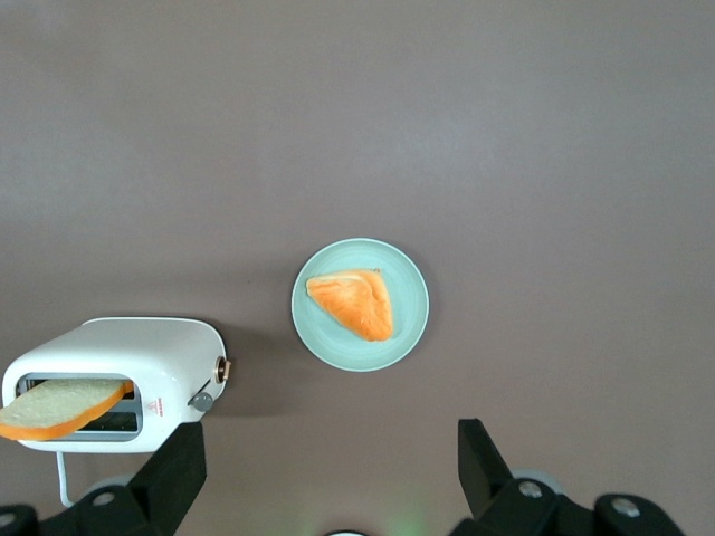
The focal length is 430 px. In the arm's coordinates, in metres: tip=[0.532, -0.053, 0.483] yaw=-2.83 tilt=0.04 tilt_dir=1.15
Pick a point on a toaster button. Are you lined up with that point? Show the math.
Toaster button: at (201, 400)
Spot straight below the gripper: (367, 252)
Offset right in the image: about -0.203 m
Offset up in the image: about -0.163 m
Image right, in the arm's axes = (cos(yaw), sin(yaw)) = (cos(-2.83), sin(-2.83)) = (-0.952, -0.307)
Image up, in the arm's axes = (-sin(yaw), cos(yaw)) = (0.307, -0.952)
Move = offset right * image right + offset up * image up = -0.203 * (-0.952, -0.307) + (-0.163) * (0.307, -0.952) = (0.143, 0.217) m
Target = tip + move = (0.532, -0.053) + (0.143, 0.217) = (0.675, 0.164) m
Distance to move = sqrt(0.143^2 + 0.217^2) = 0.260 m
Lined up (within 0.02 m)? 0.260 >= 0.02, so no
